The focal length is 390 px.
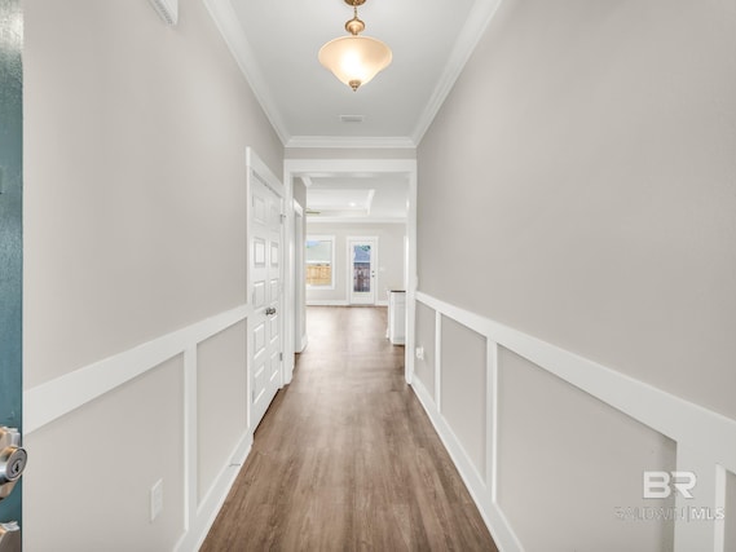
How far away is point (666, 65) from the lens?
2.92 ft

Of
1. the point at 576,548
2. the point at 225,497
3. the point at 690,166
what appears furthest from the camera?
the point at 225,497

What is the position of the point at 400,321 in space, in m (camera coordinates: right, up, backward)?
(0.48, -0.68, -5.95)

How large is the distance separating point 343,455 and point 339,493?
0.41 m

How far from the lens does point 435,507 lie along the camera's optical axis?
6.64 ft

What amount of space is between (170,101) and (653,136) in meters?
1.52

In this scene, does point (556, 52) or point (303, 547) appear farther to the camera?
point (303, 547)

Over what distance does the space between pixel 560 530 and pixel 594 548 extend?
0.61 ft

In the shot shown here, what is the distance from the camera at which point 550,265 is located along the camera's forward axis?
137 cm

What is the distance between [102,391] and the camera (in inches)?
40.7

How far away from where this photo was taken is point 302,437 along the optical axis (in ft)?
9.14

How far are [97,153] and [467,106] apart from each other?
6.45ft

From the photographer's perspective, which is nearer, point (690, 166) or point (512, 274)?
point (690, 166)

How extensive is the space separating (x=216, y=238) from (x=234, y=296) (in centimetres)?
43

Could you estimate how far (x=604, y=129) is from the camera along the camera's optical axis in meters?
1.09

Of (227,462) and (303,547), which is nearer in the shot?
(303,547)

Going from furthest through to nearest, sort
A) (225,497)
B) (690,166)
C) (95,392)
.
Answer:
(225,497)
(95,392)
(690,166)

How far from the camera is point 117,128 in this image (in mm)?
1107

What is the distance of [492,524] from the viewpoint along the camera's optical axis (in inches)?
72.5

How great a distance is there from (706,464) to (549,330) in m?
0.60

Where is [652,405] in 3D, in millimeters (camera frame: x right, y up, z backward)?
(649, -296, -929)

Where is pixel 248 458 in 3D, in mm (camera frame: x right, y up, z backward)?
(-760, -1159, -2472)

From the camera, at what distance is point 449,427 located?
264 cm
